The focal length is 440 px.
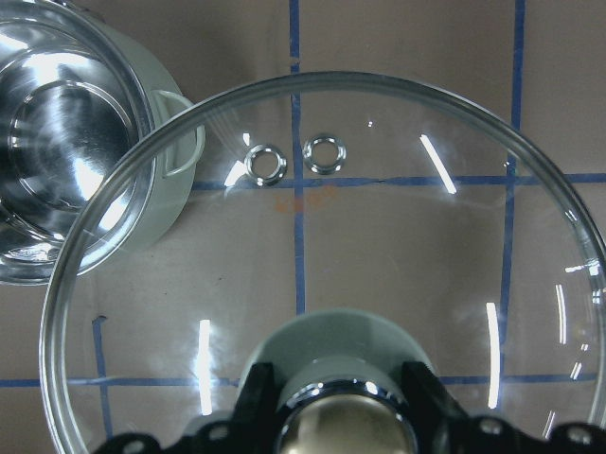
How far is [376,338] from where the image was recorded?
0.149 m

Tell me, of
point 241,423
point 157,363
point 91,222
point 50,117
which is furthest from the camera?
point 157,363

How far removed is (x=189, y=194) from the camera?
491 mm

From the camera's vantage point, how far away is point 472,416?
0.112 meters

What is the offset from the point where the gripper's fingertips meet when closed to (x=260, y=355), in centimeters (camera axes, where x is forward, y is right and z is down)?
(-0.9, -2.7, -1.4)

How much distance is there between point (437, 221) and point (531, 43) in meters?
0.210

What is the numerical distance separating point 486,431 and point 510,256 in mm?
428

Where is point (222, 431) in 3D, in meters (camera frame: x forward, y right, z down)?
(0.110, -0.021, 0.051)

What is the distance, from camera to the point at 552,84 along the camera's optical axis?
466 mm

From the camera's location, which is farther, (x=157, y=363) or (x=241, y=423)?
(x=157, y=363)

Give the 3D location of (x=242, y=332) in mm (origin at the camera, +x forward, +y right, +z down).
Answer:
(518, -73, 124)

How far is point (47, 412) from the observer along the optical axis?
0.186m

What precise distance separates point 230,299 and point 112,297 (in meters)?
0.140

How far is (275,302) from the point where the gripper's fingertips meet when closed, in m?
0.357

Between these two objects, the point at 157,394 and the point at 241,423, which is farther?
the point at 157,394

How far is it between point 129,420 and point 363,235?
1.178 ft

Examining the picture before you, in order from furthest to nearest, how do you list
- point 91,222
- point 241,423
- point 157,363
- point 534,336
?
point 157,363
point 534,336
point 91,222
point 241,423

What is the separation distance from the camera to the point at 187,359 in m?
0.525

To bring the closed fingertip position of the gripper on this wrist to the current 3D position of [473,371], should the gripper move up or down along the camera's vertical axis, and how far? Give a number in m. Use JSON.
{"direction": "down", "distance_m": 0.110}

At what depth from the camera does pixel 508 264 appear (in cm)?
49.3

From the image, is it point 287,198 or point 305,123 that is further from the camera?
point 287,198

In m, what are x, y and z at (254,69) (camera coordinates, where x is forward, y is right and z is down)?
(0.474, -0.055, -0.170)

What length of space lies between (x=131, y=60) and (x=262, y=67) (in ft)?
0.500

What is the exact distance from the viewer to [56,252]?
42.5 cm

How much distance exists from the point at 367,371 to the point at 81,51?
0.419 meters

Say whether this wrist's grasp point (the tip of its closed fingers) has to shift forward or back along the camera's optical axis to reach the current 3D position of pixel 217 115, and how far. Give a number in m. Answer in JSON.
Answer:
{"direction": "forward", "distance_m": 0.026}

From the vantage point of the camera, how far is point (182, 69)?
476 mm
